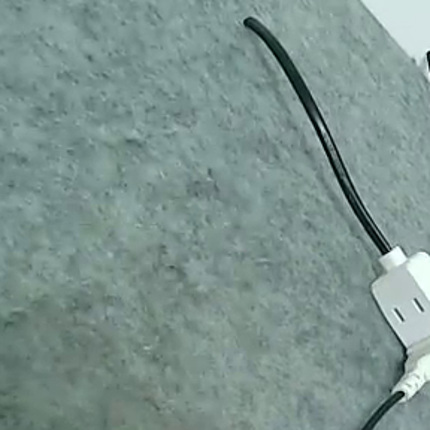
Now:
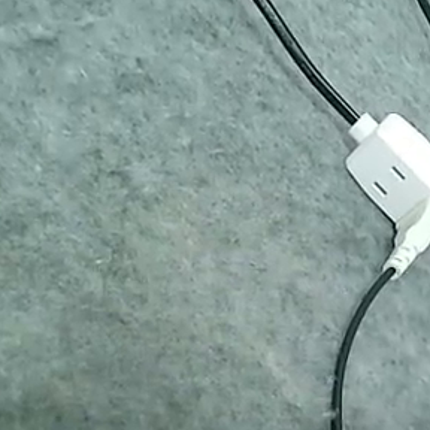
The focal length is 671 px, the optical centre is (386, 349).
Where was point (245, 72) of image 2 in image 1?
[297, 192]
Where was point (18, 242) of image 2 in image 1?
[81, 320]
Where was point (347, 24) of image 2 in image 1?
[389, 162]
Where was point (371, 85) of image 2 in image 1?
[402, 219]
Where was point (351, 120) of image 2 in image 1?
[383, 249]
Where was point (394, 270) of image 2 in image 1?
[403, 394]
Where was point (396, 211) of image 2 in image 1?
[409, 337]
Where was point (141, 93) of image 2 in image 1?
[207, 199]
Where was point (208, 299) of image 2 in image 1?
[235, 396]
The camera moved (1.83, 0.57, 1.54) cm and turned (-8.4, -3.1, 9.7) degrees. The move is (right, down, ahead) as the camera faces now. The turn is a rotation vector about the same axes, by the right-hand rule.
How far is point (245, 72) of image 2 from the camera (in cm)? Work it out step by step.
Match in image 1: (297, 192)
Lens distortion: small
With the camera's turn undone = (297, 192) rotated by (8.4, 3.1, -9.7) degrees = (296, 101)
Parallax in x = 296 - 245 = 51 px
Pixels from centre = 296 - 386 = -90 px
Depth = (focal length * move right - pixels from centre * move ahead) / parallax = (671 * 1.83 - (-90) * 1.54) / 51 = (1227.93 - (-138.6)) / 51 = 1366.53 / 51 = 26.8 cm
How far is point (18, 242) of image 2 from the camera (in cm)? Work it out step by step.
Match in image 1: (81, 320)
Lens distortion: small
With the camera's turn undone = (81, 320) rotated by (8.4, 3.1, -9.7) degrees = (112, 271)
Parallax in x = 112 - 18 = 94 px
Pixels from centre = 112 - 386 = -274 px
Depth = (focal length * move right - pixels from centre * move ahead) / parallax = (671 * 1.83 - (-274) * 1.54) / 94 = (1227.93 - (-421.96)) / 94 = 1649.89 / 94 = 17.6 cm
